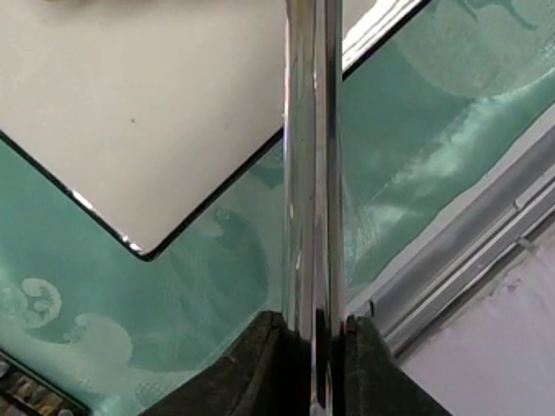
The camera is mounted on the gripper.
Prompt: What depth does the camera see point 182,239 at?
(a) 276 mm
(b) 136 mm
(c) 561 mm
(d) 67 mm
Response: (a) 276 mm

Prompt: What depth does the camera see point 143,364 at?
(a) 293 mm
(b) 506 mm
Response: (a) 293 mm

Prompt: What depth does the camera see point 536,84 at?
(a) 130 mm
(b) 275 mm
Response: (b) 275 mm

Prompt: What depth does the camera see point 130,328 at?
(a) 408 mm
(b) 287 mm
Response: (b) 287 mm

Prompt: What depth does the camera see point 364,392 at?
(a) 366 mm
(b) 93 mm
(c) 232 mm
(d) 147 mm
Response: (b) 93 mm

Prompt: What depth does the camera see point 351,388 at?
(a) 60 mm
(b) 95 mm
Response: (b) 95 mm

